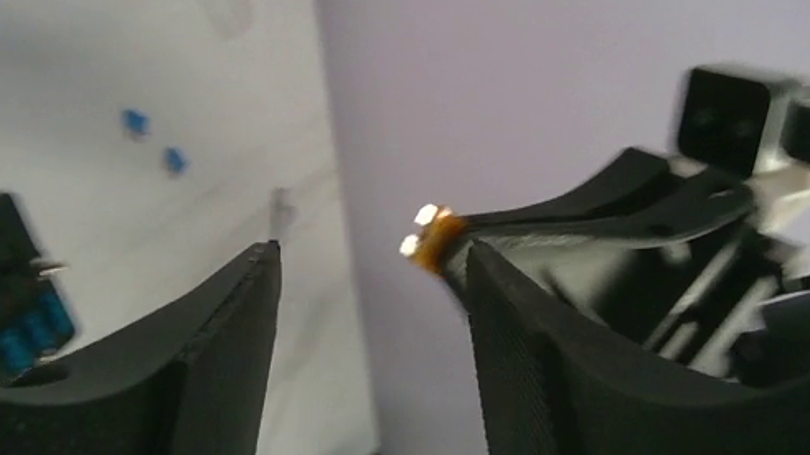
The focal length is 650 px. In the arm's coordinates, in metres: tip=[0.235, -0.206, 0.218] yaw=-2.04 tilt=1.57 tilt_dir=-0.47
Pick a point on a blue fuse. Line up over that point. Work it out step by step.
Blue fuse: pixel (12, 342)
Going straight down, the gripper lands: left of the picture
Offset right in the picture ≈ 0.078 m
Offset up in the picture ≈ 0.040 m
Picture right, in the arm's axes = (cos(yaw), sin(yaw)) = (cos(-2.04), sin(-2.04)) = (-0.452, -0.892)
Picture up, in the arm's axes = (-sin(yaw), cos(yaw)) = (0.892, -0.452)
Move = offset right × picture right + offset up × picture up = 0.078 × (-0.452, -0.892) + 0.040 × (0.892, -0.452) = (0.000, -0.088) m
Target = tip + move = (0.235, -0.206) + (0.000, -0.088) = (0.235, -0.294) m
Distance to move = √(0.000² + (-0.088)²) = 0.088 m
Lined up to begin with (within 0.02 m)? 0.088 ≥ 0.02, so no
